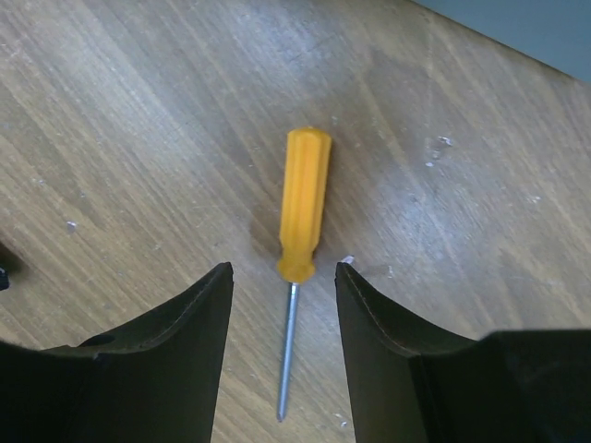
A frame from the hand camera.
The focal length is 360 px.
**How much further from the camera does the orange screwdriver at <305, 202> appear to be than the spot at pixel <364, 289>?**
4.1 cm

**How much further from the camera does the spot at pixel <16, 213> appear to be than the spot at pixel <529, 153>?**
3.2 cm

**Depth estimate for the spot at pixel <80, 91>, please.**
16.1 cm

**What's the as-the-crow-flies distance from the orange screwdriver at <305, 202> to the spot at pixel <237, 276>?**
5.7 cm

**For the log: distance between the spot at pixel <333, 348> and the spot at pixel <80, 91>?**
17.3 cm

